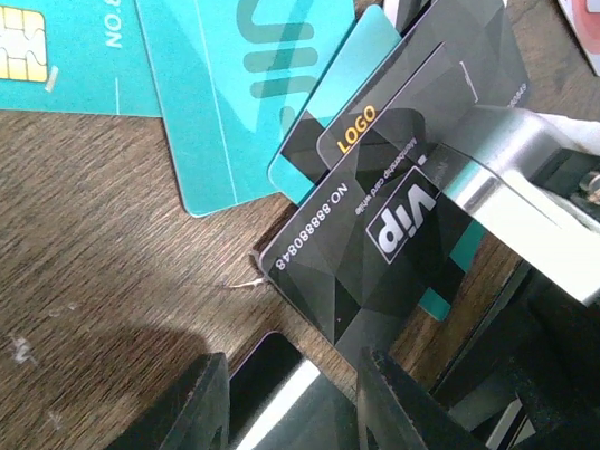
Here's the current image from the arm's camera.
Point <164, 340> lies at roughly 9.0 cm from the camera.
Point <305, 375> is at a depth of 11.3 cm.
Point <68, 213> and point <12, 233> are 0.9 cm apart.
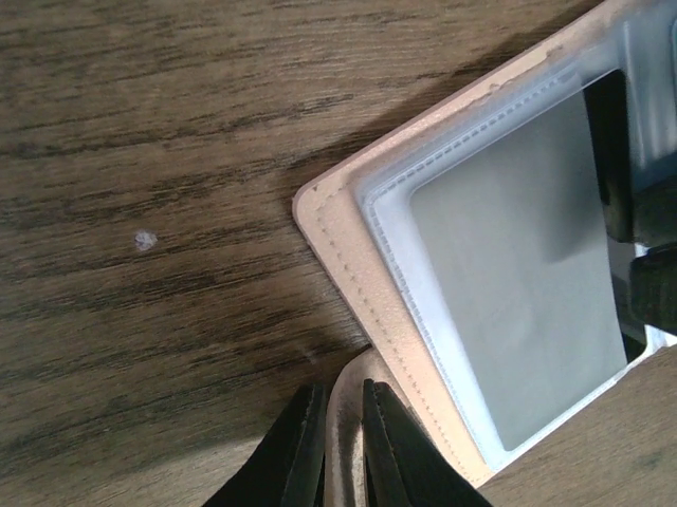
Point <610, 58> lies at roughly 8.5 cm from the camera.
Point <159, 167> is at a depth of 7.0 cm.
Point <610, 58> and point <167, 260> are 9.8 cm apart.
